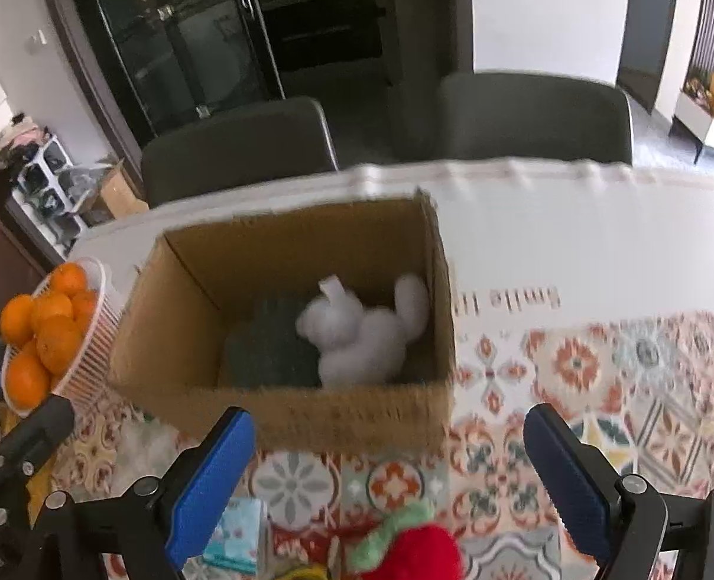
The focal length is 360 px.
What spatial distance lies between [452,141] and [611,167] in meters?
0.275

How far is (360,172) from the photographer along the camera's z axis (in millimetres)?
534

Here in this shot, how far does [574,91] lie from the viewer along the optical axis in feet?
1.555

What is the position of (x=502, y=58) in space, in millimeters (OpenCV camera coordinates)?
(497, -839, 1035)

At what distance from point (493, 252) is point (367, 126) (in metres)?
1.805

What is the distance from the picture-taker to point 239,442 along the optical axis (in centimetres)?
10.2

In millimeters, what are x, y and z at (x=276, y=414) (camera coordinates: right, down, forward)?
(-47, 70, 198)

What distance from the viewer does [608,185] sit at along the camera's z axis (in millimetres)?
449

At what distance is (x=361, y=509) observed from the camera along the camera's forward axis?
26.9cm

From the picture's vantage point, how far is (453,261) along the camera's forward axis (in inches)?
16.12

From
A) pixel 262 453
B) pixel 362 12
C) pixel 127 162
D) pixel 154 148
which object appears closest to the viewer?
pixel 262 453

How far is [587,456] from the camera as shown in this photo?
72mm

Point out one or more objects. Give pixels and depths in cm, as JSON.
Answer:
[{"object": "white plush toy", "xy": [359, 339], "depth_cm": 28.6}, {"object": "open cardboard box", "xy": [288, 415], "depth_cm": 19.9}, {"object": "small blue tissue pack", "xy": [235, 537], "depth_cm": 24.0}]

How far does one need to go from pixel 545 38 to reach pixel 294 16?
2295 mm

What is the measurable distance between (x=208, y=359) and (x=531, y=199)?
1.481 feet

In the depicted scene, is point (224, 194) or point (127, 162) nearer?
point (224, 194)

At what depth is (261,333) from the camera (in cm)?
33.8

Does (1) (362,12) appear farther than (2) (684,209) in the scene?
Yes
